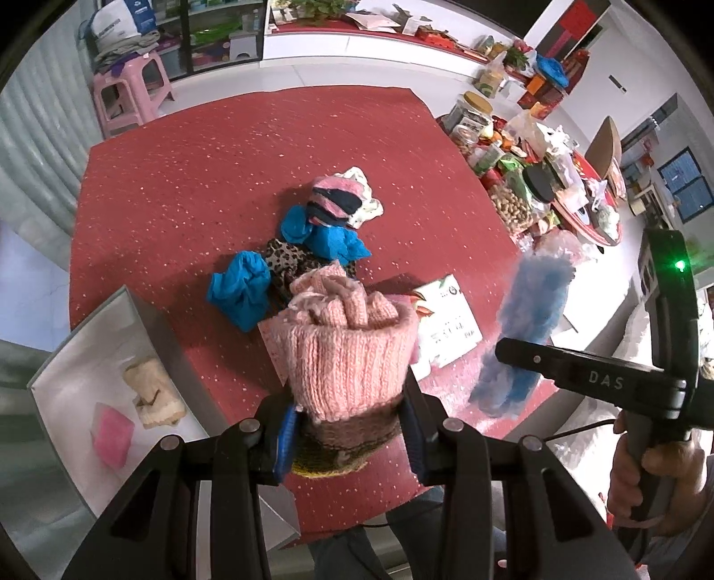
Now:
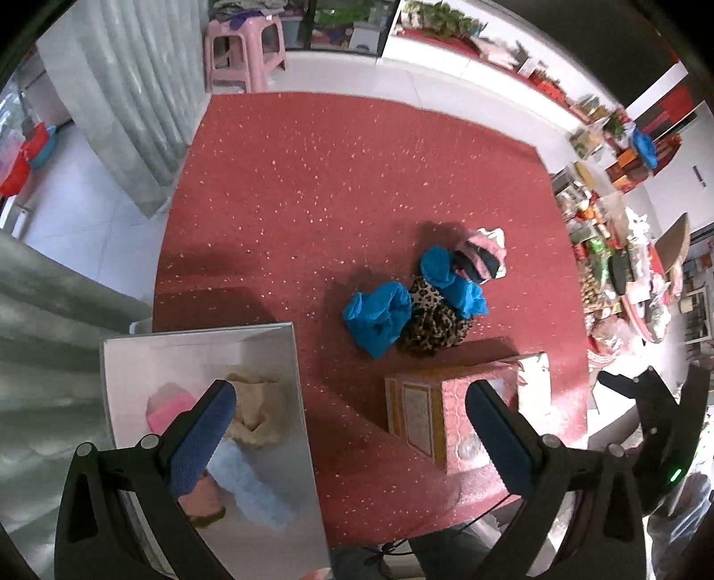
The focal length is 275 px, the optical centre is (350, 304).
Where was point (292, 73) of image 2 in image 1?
[181, 100]
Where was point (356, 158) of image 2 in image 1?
[211, 156]
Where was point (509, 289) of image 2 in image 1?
[397, 225]
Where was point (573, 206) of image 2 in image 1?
[474, 135]
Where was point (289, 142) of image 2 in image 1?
[153, 164]
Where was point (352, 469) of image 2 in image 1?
hidden
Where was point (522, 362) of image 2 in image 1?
[420, 290]
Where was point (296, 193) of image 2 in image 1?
[162, 207]
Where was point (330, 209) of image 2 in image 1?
[191, 209]
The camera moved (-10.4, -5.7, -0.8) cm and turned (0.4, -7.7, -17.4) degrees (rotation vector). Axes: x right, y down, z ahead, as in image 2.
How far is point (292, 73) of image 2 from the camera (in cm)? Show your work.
Match in image 1: (181, 100)
Lens distortion: too large to triangulate
Depth by eye ≈ 112.4 cm
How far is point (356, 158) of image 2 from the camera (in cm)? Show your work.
Match in image 1: (211, 156)
Lens distortion: too large to triangulate
Depth by eye ≈ 38.6 cm
